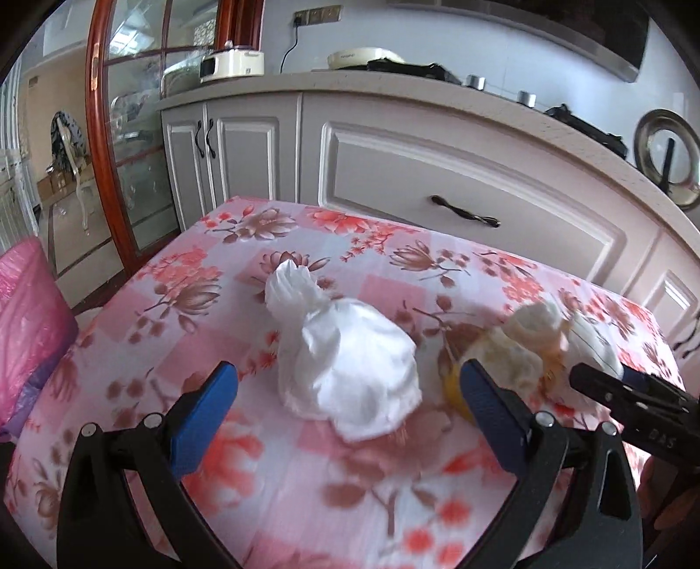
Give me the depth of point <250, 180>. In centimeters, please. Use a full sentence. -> The camera sees point <250, 180> at a depth of 64.9 cm.
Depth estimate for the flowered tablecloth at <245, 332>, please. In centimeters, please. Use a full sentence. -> From the viewpoint of this photo, the flowered tablecloth at <245, 332> is 18.5 cm away.
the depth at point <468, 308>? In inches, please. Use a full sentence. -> From the viewpoint of this photo, point <468, 308> is 8.9 in away.
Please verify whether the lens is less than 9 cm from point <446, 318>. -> no
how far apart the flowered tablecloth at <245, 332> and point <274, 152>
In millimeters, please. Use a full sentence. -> The distance separating the flowered tablecloth at <245, 332> and point <274, 152> is roughly 525 mm.
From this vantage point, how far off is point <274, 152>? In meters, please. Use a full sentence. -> In camera coordinates, point <274, 152> has a depth of 0.562 m.
